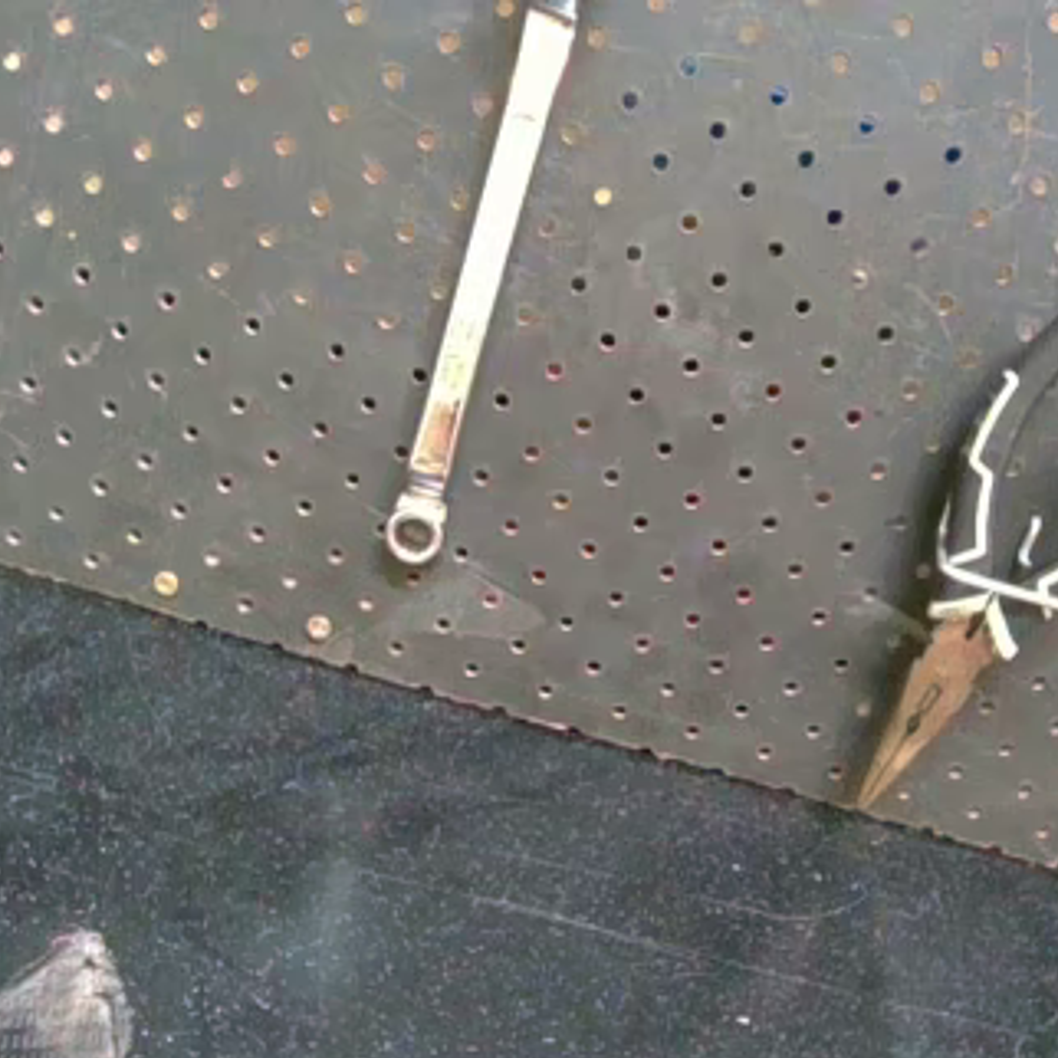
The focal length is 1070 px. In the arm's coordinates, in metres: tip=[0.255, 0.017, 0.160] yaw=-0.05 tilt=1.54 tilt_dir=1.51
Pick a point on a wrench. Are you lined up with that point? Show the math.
Wrench: at (415, 524)
Spot straight below the gripper: below the picture
Error right in the picture ≈ -0.052 m
Error up in the picture ≈ 0.242 m
Picture right, in the arm's axes = (cos(yaw), sin(yaw)) = (cos(-0.05), sin(-0.05)) = (0.999, -0.050)
Picture up, in the arm's axes = (-sin(yaw), cos(yaw)) = (0.050, 0.999)
Move = error right × picture right + error up × picture up = -0.052 × (0.999, -0.050) + 0.242 × (0.050, 0.999) = (-0.040, 0.244) m
New position = tip + move = (0.255, 0.017) + (-0.040, 0.244) = (0.215, 0.261) m
Length of the move = √((-0.040)² + 0.244²) = 0.247 m
Lined up (within 0.02 m)? 0.247 ≥ 0.02, so no
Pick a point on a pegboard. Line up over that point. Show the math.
Pegboard: at (14, 267)
Spot straight below the gripper: below the picture
Error right in the picture ≈ -0.190 m
Error up in the picture ≈ 0.251 m
Picture right, in the arm's axes = (cos(yaw), sin(yaw)) = (cos(-0.05), sin(-0.05)) = (0.999, -0.050)
Picture up, in the arm's axes = (-sin(yaw), cos(yaw)) = (0.050, 0.999)
Move = error right × picture right + error up × picture up = -0.190 × (0.999, -0.050) + 0.251 × (0.050, 0.999) = (-0.177, 0.260) m
New position = tip + move = (0.255, 0.017) + (-0.177, 0.260) = (0.078, 0.277) m
Length of the move = √((-0.177)² + 0.260²) = 0.315 m
Lined up already (within 0.02 m)? 0.315 ≥ 0.02, so no
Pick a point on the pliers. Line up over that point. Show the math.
Pliers: at (1007, 576)
Spot straight below the gripper: below the picture
Error right in the picture ≈ 0.135 m
Error up in the picture ≈ 0.246 m
Picture right, in the arm's axes = (cos(yaw), sin(yaw)) = (cos(-0.05), sin(-0.05)) = (0.999, -0.050)
Picture up, in the arm's axes = (-sin(yaw), cos(yaw)) = (0.050, 0.999)
Move = error right × picture right + error up × picture up = 0.135 × (0.999, -0.050) + 0.246 × (0.050, 0.999) = (0.147, 0.239) m
New position = tip + move = (0.255, 0.017) + (0.147, 0.239) = (0.402, 0.256) m
Length of the move = √(0.147² + 0.239²) = 0.281 m
Lined up already (within 0.02 m)? 0.281 ≥ 0.02, so no
